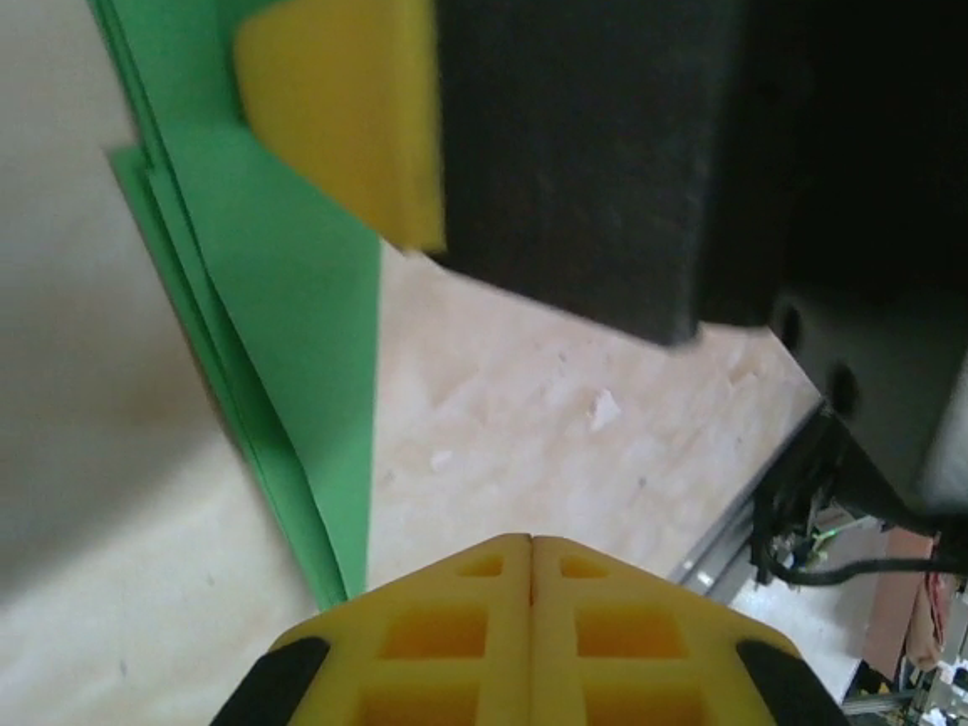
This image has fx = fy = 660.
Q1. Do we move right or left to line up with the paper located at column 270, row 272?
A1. left

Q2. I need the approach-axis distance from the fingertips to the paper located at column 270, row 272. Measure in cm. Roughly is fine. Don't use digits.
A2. three centimetres

